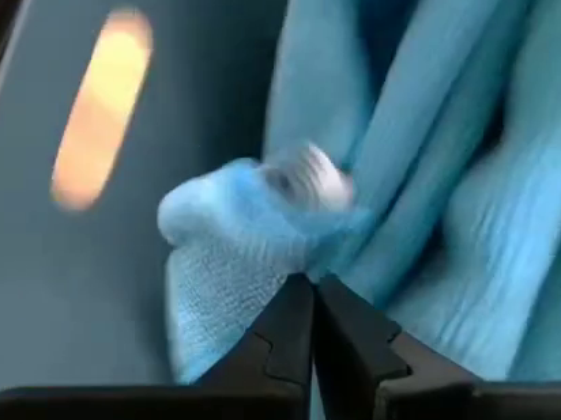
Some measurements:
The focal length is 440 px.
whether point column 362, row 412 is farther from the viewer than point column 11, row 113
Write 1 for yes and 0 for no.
0
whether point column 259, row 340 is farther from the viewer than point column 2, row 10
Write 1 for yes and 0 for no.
0
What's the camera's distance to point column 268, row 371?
Approximately 61mm.
